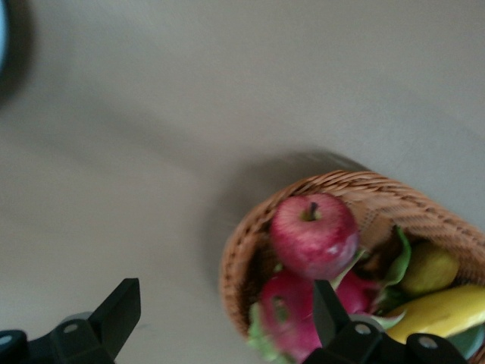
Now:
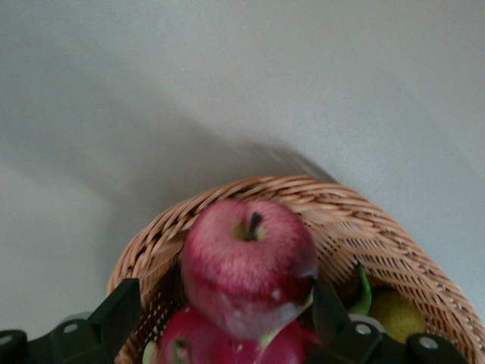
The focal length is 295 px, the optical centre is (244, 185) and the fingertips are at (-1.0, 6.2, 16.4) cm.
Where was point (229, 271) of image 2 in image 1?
[302, 240]
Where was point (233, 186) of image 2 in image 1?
[291, 187]
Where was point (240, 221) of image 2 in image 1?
[303, 209]
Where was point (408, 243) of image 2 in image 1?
[426, 202]
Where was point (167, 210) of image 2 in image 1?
[250, 212]
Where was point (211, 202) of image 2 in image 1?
[279, 200]
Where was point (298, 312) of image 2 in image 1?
[350, 262]
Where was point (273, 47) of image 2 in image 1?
[297, 82]
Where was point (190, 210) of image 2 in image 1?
[266, 209]
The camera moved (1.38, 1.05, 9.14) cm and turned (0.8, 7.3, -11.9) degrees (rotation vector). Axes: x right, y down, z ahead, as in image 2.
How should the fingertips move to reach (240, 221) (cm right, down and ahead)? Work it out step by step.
In image 1: (303, 209)
Lens distortion: small
Corrected for the turn = (303, 209) rotated by (-0.8, -7.3, 11.9) degrees = (258, 220)
Parallax in x = 258 − 240 = 18 px
Pixels from centre = 258 − 244 = 14 px
Depth = (focal length × move right − pixels from centre × move ahead) ÷ parallax = (295 × 1.38 − 14 × 9.14) ÷ 18 = (407.1 − 127.96) ÷ 18 = 279.14 ÷ 18 = 15.5 cm
Right of the camera = (x − centre x) × depth ÷ focal length = (240 − 244) × 15.5 ÷ 295 = -0.2 cm
Down from the camera = (y − centre y) × depth ÷ focal length = (221 − 185) × 15.5 ÷ 295 = 1.9 cm
Offset = (right, down, depth) − fingertips = (-0.2, 1.9, 15.5) − (-1.0, 6.2, 16.4) = (0.8, -4.3, -0.9) cm
Is that point where the fingertips would close? no
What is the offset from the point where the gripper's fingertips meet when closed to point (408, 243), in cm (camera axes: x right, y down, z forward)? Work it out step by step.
In image 1: (426, 202)
Lens distortion: small
Corrected for the turn = (426, 202) rotated by (-0.8, -7.3, 11.9) degrees = (371, 236)
Parallax in x = 371 − 408 = -37 px
Pixels from centre = 371 − 244 = 127 px
Depth = (focal length × move right − pixels from centre × move ahead) ÷ parallax = (295 × 1.38 − 127 × 9.14) ÷ (-37) = (407.1 − 1160.78) ÷ (-37) = -753.68 ÷ (-37) = 20.4 cm
Right of the camera ≈ 11.5 cm
Down from the camera ≈ 4.1 cm
Offset = (right, down, depth) − fingertips = (11.5, 4.1, 20.4) − (-1.0, 6.2, 16.4) = (12.5, -2.1, 4.0) cm
Is that point where the fingertips would close? no
